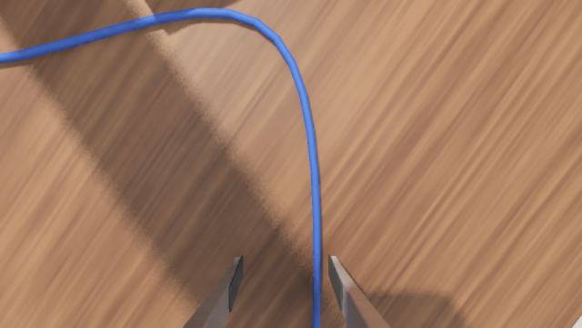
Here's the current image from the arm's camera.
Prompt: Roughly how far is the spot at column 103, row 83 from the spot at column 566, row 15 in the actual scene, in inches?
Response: around 9.8 in

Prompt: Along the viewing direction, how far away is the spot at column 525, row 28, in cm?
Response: around 13.2 cm

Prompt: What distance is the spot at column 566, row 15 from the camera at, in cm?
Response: around 13.2 cm

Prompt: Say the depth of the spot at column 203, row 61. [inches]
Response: around 5.0 in

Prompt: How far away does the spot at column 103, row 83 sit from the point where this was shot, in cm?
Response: around 12.7 cm

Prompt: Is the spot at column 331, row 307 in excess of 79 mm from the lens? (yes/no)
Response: yes

